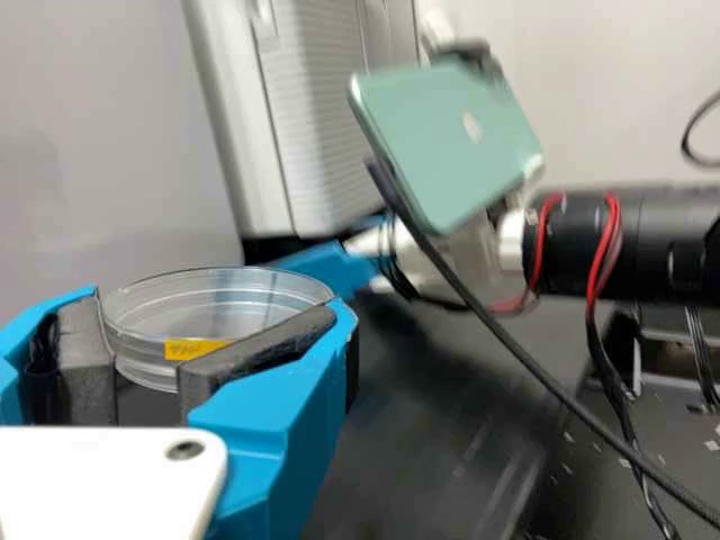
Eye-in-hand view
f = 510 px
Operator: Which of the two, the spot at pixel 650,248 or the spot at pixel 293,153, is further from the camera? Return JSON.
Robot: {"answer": "spot at pixel 293,153"}
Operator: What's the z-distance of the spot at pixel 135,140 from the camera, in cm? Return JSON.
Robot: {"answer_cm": 42.0}
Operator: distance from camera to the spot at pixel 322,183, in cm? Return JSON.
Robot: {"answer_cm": 47.6}
